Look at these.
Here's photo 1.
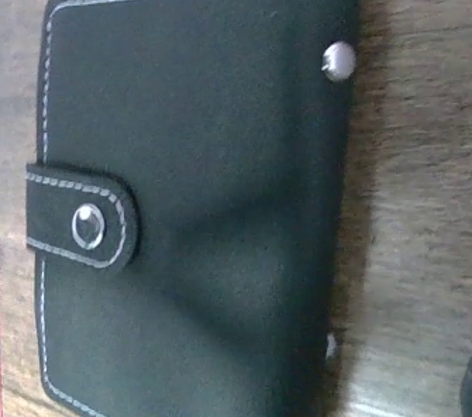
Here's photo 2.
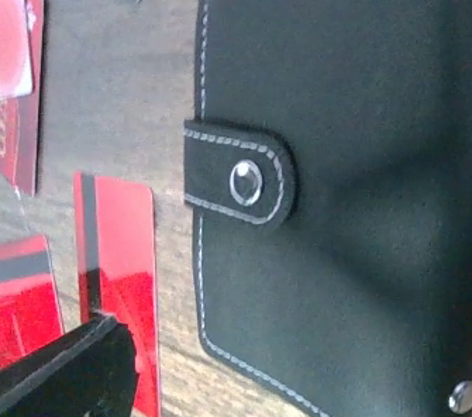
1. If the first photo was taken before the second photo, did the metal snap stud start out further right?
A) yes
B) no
B)
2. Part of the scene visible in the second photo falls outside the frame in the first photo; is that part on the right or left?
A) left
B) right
A)
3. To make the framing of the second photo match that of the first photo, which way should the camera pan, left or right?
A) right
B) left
A)
